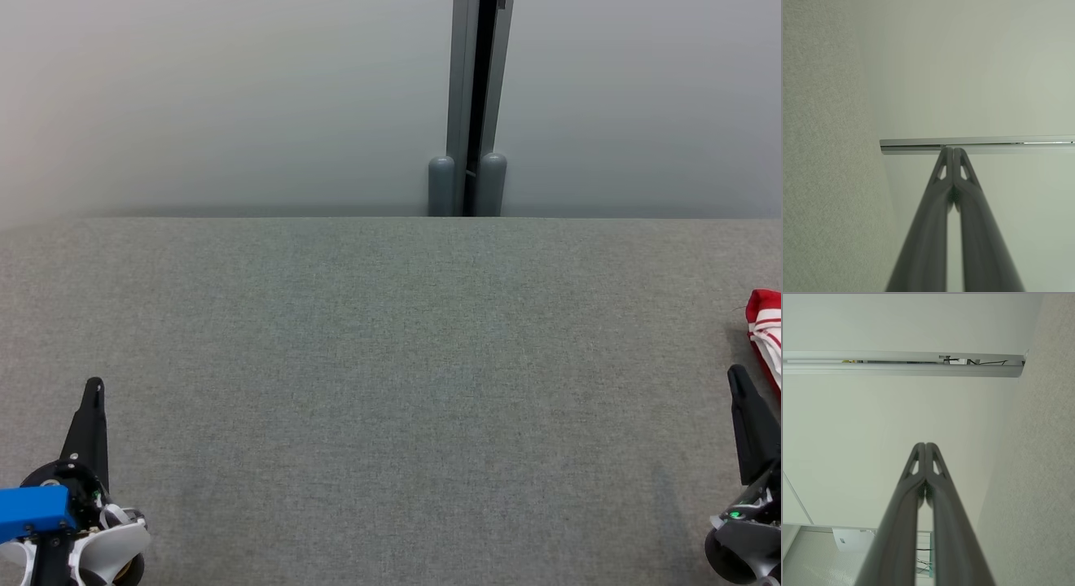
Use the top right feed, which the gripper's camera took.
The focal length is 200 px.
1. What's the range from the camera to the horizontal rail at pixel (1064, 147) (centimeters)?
63.9
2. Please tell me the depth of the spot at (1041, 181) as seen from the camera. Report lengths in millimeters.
713
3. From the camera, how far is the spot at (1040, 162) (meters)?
0.684
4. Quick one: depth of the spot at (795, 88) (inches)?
8.3
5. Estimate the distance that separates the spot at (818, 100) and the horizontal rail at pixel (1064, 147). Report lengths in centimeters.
72.1
